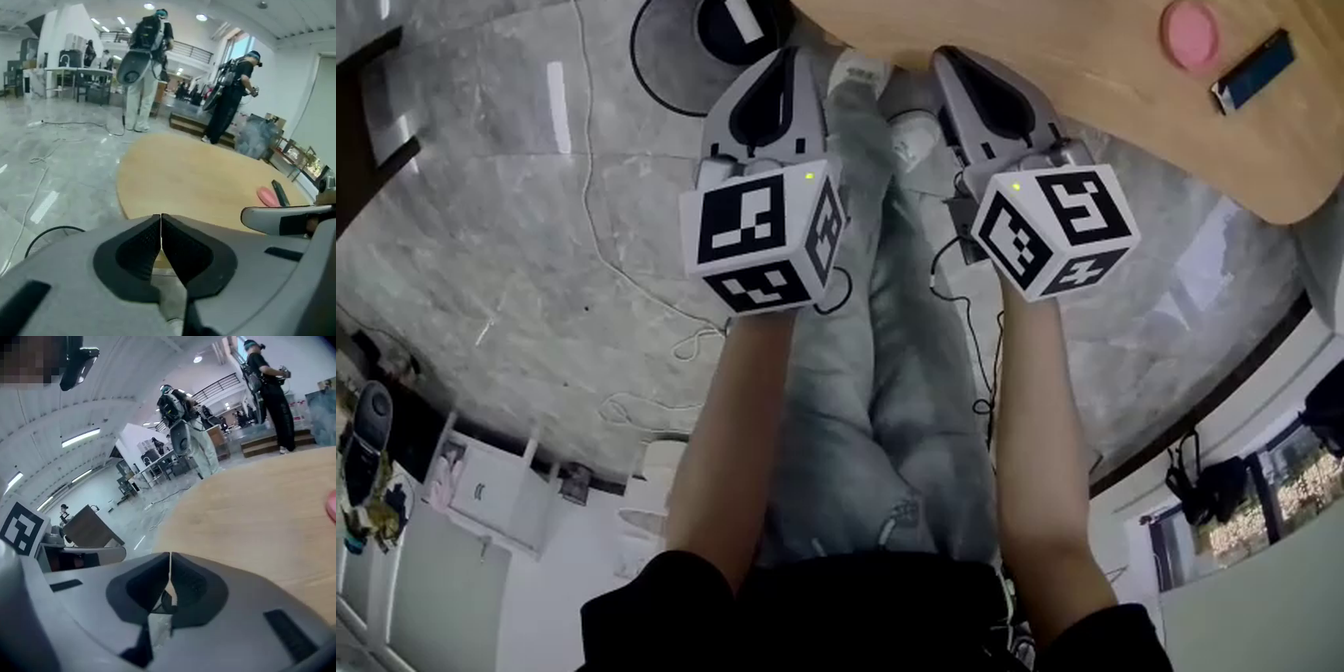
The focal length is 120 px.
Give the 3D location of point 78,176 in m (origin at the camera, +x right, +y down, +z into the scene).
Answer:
(-0.606, 0.070, 0.677)

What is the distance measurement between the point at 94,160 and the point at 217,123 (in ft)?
5.648

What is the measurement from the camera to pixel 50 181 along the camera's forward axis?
549 millimetres

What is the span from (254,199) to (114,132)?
146.9cm

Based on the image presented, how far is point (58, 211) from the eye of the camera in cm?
46.2

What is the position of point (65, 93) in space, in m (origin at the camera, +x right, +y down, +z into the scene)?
(-2.598, -1.875, 2.005)

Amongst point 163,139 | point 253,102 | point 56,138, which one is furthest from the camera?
point 253,102

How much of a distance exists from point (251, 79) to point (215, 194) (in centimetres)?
388.4

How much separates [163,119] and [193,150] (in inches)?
85.58

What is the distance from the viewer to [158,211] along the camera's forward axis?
0.204 m

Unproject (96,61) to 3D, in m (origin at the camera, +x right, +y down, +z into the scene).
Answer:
(-1.815, -2.754, 2.015)

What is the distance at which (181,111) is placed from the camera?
8.396ft

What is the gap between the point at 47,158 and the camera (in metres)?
0.658

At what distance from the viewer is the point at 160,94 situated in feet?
6.685

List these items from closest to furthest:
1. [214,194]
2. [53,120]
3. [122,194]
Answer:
[122,194] < [214,194] < [53,120]

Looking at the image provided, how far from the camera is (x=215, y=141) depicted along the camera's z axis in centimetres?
184.9

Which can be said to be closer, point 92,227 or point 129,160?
point 129,160

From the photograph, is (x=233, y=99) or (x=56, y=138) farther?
(x=233, y=99)

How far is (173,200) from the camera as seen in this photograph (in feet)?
0.768

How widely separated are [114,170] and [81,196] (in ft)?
1.051

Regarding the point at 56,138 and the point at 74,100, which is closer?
the point at 56,138

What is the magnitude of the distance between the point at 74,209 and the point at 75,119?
1.447 m

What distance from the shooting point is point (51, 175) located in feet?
1.922
